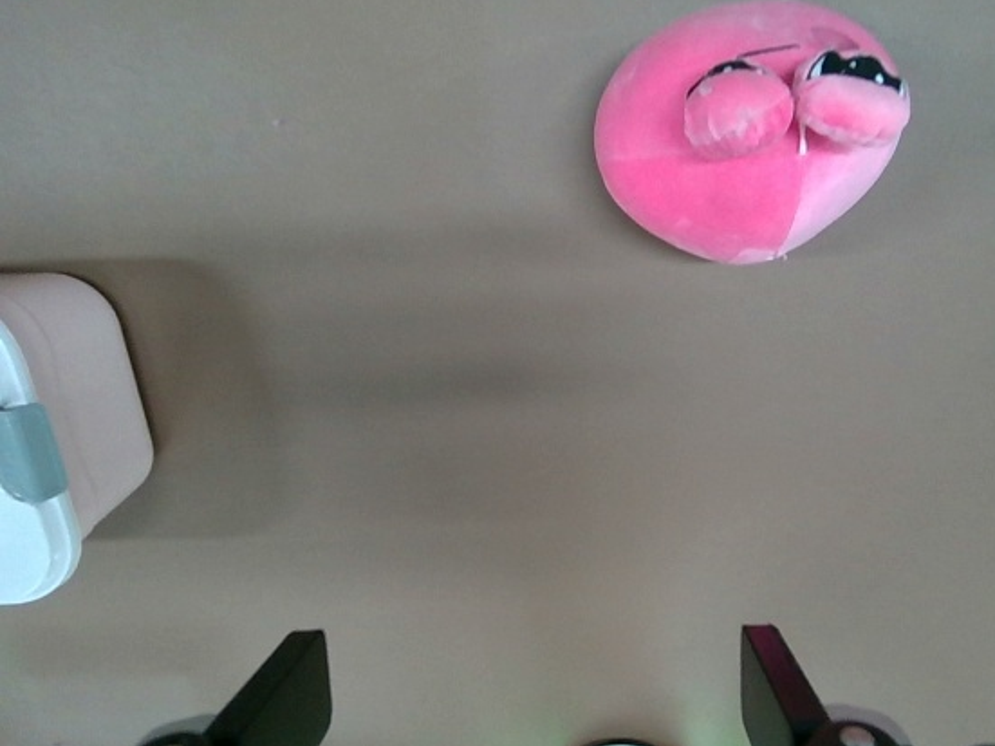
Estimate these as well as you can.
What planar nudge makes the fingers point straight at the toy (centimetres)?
right: 9.0, up: 16.2
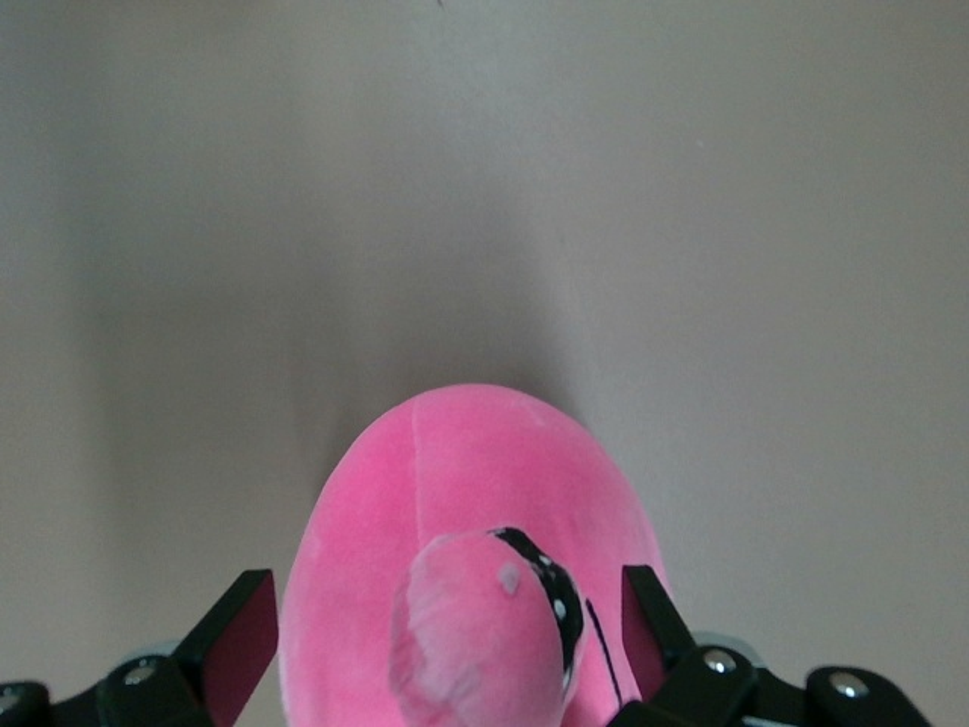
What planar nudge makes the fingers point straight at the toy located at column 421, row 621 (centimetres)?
left: 0.9, down: 1.6
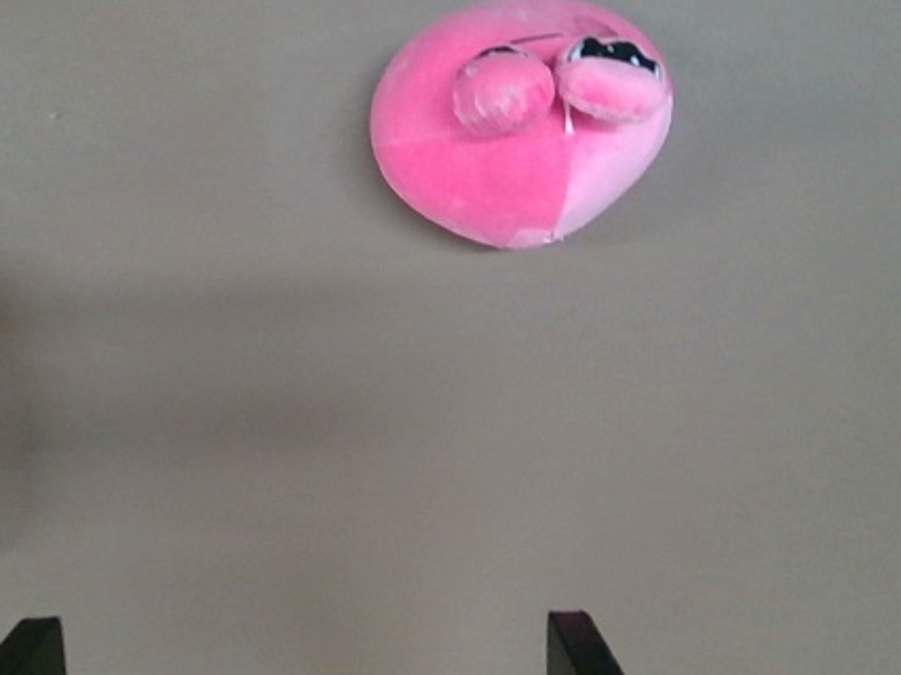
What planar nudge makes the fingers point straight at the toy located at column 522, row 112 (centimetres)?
right: 9.2, up: 13.9
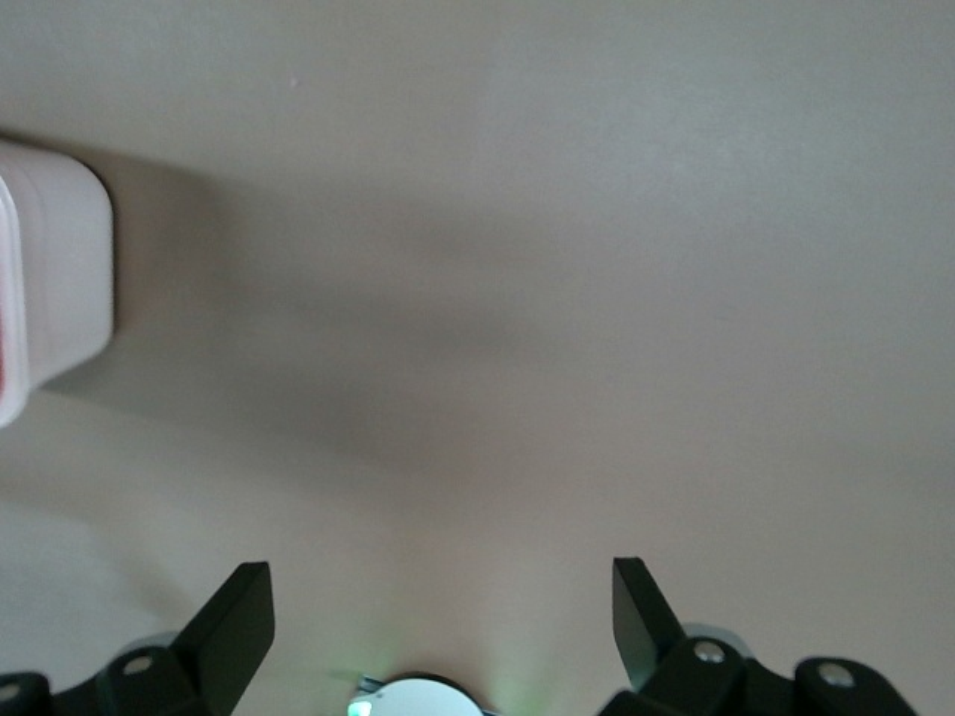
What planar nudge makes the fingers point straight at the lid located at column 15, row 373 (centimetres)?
left: 34.5, up: 1.7
